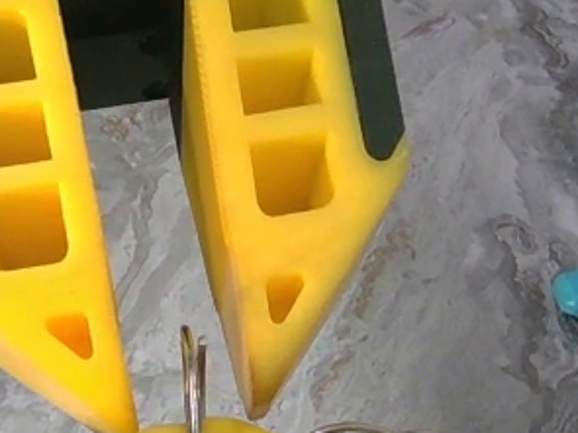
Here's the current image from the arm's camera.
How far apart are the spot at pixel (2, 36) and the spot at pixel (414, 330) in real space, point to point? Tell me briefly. About 30.2 cm, straight-line.
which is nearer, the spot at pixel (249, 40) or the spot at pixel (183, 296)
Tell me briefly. Should be the spot at pixel (249, 40).
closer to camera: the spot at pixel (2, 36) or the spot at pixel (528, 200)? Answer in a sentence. That's the spot at pixel (2, 36).
